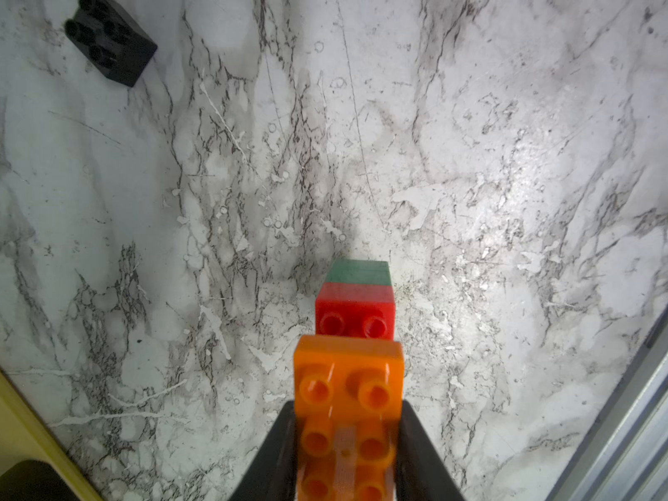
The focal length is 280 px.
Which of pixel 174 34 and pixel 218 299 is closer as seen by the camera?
pixel 174 34

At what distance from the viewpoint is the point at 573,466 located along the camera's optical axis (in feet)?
0.719

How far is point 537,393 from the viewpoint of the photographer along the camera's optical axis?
0.204 m

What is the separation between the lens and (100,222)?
0.192 m

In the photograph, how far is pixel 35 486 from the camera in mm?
251

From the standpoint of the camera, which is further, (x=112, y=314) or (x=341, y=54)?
(x=112, y=314)

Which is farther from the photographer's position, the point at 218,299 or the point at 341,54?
the point at 218,299

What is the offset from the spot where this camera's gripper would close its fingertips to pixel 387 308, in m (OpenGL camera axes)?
(0.016, 0.033, -0.003)

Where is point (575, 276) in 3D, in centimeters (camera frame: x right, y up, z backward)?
(16.0, -1.6, -18.0)

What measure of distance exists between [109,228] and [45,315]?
89 mm

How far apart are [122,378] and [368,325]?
0.232 meters

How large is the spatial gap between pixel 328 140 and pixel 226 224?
8.4 centimetres

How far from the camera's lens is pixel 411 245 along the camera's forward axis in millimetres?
183

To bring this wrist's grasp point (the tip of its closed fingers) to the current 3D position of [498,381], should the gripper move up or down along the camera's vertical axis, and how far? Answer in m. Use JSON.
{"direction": "down", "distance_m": 0.040}

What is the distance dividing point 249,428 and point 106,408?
119mm

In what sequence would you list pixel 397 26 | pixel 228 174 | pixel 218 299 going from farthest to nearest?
1. pixel 218 299
2. pixel 228 174
3. pixel 397 26

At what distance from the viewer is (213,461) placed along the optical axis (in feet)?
0.792

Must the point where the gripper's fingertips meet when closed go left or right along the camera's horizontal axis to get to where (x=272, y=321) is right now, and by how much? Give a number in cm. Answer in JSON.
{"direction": "left", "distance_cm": 4.7}

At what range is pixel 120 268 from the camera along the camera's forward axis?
7.89 inches

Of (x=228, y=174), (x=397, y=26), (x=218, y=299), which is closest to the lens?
(x=397, y=26)

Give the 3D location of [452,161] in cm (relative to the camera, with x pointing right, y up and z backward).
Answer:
(7.2, 5.0, -16.8)

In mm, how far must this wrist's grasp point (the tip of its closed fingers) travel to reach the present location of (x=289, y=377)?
132

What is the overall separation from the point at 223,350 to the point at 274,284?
0.215ft

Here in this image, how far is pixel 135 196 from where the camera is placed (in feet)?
0.611

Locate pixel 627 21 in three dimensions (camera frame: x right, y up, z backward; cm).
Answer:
(15.4, 11.3, -14.5)

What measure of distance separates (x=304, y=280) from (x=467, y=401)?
15.2cm

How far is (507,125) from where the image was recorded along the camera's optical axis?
0.528ft
